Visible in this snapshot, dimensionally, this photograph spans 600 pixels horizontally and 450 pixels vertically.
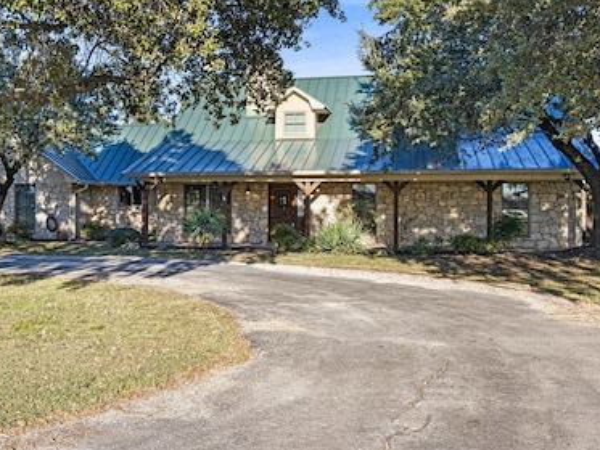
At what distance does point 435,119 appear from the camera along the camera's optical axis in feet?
51.8

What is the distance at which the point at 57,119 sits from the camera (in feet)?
61.0

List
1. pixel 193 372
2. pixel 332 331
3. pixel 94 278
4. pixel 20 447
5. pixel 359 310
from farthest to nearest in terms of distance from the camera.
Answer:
pixel 94 278 → pixel 359 310 → pixel 332 331 → pixel 193 372 → pixel 20 447

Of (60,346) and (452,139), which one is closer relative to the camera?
(60,346)

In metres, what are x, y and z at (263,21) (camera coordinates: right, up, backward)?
(-0.57, 3.09, -9.39)

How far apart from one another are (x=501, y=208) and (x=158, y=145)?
42.4 ft

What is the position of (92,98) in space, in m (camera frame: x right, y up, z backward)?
(-4.05, 2.47, -11.72)

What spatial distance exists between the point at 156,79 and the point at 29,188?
17473 mm

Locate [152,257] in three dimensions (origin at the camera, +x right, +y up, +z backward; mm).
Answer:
(-4437, -989, -18270)

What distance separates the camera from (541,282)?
14261 mm

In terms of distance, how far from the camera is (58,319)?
8594 mm

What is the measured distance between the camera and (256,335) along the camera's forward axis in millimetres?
8078

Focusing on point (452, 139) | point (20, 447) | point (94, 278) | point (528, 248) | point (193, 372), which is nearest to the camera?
point (20, 447)

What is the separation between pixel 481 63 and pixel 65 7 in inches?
382

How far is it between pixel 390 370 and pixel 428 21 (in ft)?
35.2

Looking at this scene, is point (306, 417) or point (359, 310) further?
point (359, 310)

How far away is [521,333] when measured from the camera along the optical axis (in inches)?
343

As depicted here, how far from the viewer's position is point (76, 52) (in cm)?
928

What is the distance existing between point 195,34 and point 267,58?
11.5 ft

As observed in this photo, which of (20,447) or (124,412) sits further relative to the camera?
(124,412)

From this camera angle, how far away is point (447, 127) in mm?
16176

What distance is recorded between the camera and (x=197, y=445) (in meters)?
4.25

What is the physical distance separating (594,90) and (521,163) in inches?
454
